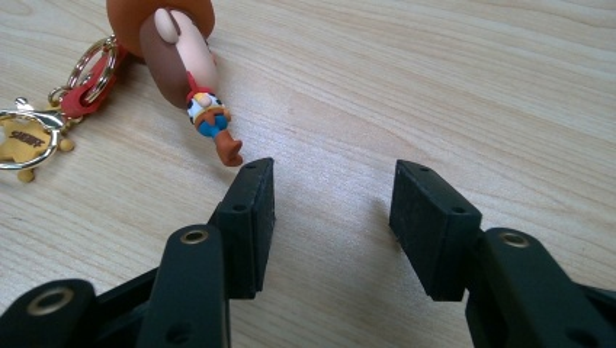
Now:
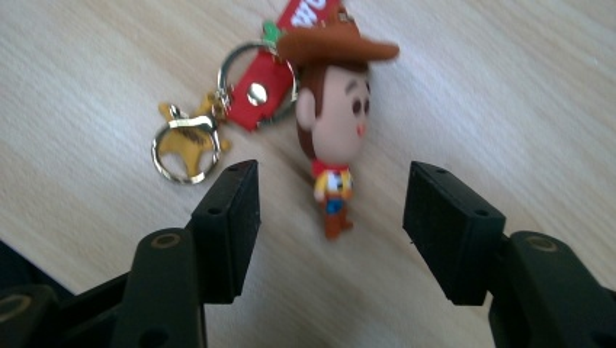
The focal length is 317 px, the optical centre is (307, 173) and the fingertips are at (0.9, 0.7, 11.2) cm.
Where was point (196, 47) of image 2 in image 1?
[37, 75]
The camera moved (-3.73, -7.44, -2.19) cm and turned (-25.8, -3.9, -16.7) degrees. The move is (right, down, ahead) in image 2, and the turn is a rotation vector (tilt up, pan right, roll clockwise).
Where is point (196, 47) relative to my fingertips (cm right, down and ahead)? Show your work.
Match in image 1: (37, 75)
Lens distortion: small
Corrected for the turn = (37, 75) rotated by (25.8, 3.9, 16.7) degrees = (56, -214)
Parallax in y = -214 - 47 = -261 px
Pixels from centre = -214 - 173 = -387 px
Depth = (focal length * move down - pixels from centre * move ahead) / parallax = (317 * (-7.44) - (-387) * (-2.19)) / (-261) = (-2358.48 - 847.53) / (-261) = -3206.01 / (-261) = 12.3 cm
Right of the camera = (x - centre x) * depth / focal length = (196 - 307) * 12.3 / 317 = -4.3 cm
Down from the camera = (y - centre y) * depth / focal length = (47 - 173) * 12.3 / 317 = -4.9 cm
Offset = (right, down, depth) - fingertips = (-4.3, -4.9, 12.3) - (0.9, 0.7, 11.2) = (-5.2, -5.6, 1.1) cm
If I closed now, would that point be between the fingertips? no
